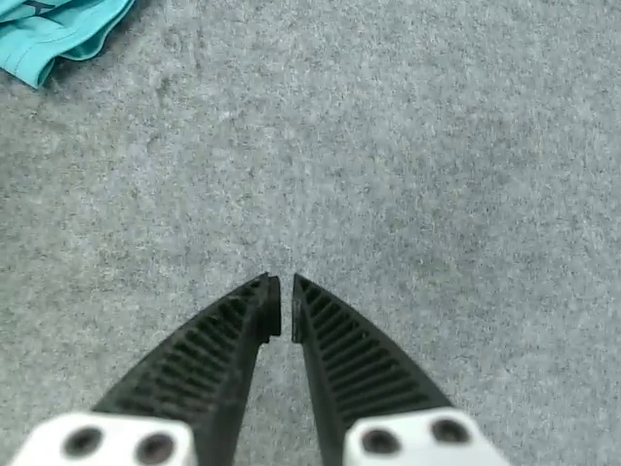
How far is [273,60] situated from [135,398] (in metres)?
0.254

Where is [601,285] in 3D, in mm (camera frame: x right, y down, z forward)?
(216, 39, 333)

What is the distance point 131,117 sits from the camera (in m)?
0.268

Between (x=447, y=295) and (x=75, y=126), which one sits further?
(x=447, y=295)

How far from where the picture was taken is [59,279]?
0.251 meters

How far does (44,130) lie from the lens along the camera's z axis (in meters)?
0.257

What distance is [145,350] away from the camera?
25.8cm

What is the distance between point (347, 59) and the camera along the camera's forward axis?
30.4cm

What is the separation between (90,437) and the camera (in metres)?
0.073

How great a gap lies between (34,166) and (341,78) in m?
0.198

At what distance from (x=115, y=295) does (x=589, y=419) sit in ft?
1.088

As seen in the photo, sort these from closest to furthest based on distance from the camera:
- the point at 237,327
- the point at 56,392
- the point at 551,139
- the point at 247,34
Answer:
1. the point at 237,327
2. the point at 56,392
3. the point at 247,34
4. the point at 551,139

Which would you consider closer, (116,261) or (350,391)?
(350,391)

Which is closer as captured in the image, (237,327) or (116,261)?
(237,327)

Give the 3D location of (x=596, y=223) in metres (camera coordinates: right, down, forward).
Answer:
(0.215, -0.007, 0.336)

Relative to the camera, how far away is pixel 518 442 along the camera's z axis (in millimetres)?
304

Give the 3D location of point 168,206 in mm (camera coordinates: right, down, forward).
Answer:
(-86, -16, 267)

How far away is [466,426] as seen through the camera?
0.248 feet

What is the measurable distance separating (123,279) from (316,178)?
13.3 cm

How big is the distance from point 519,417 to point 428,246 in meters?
0.132

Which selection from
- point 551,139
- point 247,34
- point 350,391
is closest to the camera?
point 350,391

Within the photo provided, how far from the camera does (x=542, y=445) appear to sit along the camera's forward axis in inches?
12.11

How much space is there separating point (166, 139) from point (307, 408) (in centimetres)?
18.6
